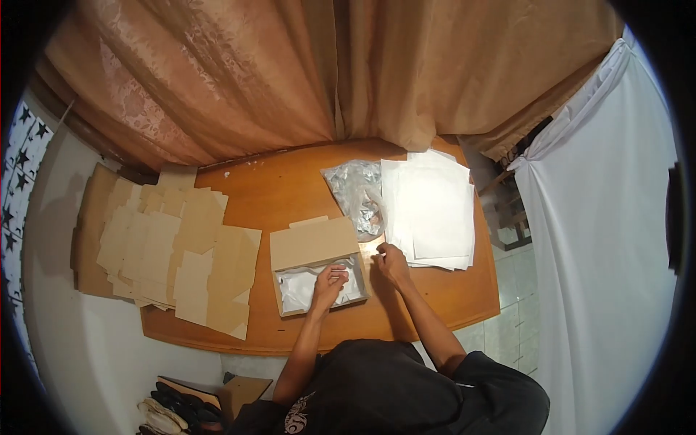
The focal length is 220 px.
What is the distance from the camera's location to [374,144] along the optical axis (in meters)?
0.864

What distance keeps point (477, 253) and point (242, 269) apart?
837mm

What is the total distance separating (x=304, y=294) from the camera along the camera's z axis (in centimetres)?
68.3

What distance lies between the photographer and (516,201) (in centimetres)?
127.3

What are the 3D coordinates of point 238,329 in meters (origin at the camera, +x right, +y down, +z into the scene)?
(-0.357, 0.382, 0.646)

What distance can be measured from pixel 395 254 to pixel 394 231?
0.562ft

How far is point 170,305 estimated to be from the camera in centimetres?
61.7

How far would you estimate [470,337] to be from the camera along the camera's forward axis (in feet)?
3.926

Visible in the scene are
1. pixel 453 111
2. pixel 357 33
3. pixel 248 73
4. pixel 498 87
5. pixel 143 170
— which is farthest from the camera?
pixel 143 170

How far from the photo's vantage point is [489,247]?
0.703m

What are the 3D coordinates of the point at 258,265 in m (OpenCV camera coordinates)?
(-0.285, 0.161, 0.720)

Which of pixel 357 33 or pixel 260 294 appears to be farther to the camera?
pixel 260 294

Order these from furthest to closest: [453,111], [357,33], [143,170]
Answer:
[143,170] > [453,111] > [357,33]

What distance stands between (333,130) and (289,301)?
0.603m

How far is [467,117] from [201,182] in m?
1.097

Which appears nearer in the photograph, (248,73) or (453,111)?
(248,73)

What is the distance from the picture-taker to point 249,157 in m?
0.849

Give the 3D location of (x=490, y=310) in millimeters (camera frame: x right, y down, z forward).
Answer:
(528, 326, 618)

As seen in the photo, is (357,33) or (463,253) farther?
(463,253)

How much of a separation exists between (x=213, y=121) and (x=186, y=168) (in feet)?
1.262

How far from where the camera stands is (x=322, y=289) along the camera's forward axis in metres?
0.499

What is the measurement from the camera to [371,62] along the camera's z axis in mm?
479

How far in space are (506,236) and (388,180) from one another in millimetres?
1268
